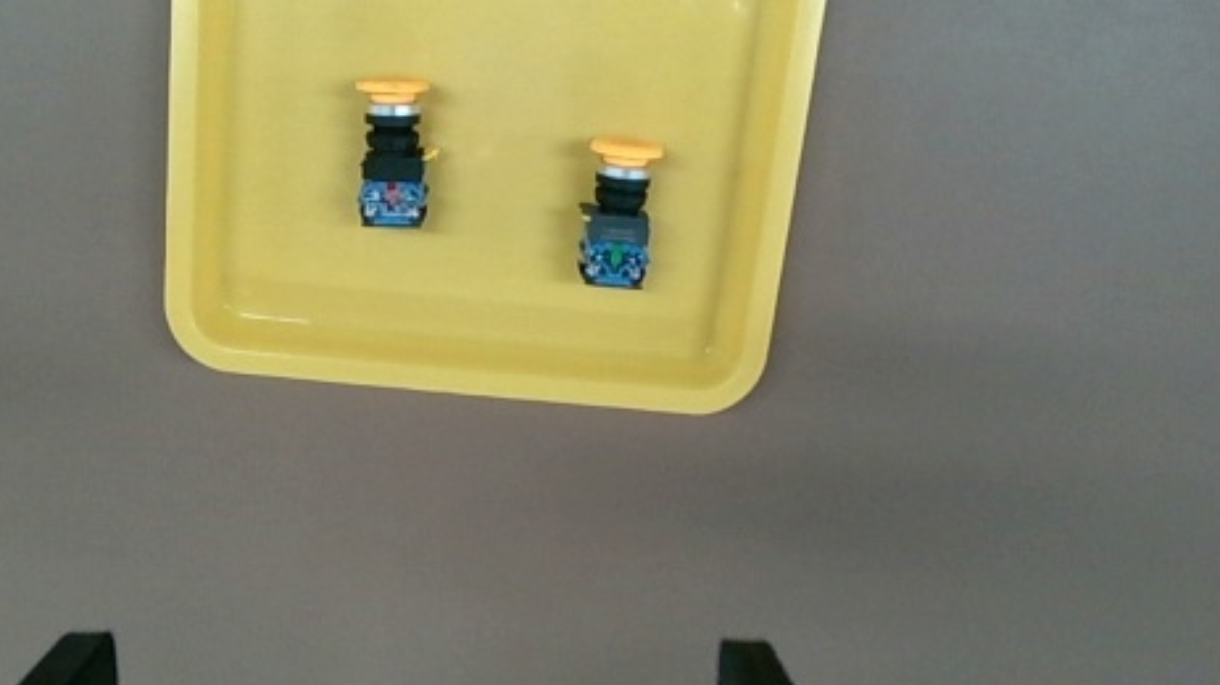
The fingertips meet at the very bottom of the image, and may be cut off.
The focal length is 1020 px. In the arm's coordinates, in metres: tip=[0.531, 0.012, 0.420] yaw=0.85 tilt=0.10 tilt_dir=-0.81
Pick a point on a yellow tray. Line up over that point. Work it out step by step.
Yellow tray: pixel (562, 25)
Spot straight below the gripper: (476, 242)
Offset right in the image ≈ 0.049 m
Offset up in the image ≈ 0.119 m
Image right, in the arm's axes = (cos(yaw), sin(yaw)) = (cos(0.85), sin(0.85)) = (0.660, 0.751)
Image up, in the arm's axes = (-sin(yaw), cos(yaw)) = (-0.751, 0.660)
Move = offset right × image right + offset up × image up = 0.049 × (0.660, 0.751) + 0.119 × (-0.751, 0.660) = (-0.057, 0.115) m
New position = tip + move = (0.531, 0.012) + (-0.057, 0.115) = (0.474, 0.127) m
Length of the move = √((-0.057)² + 0.115²) = 0.128 m
Already lined up (within 0.02 m)? 0.128 ≥ 0.02, so no
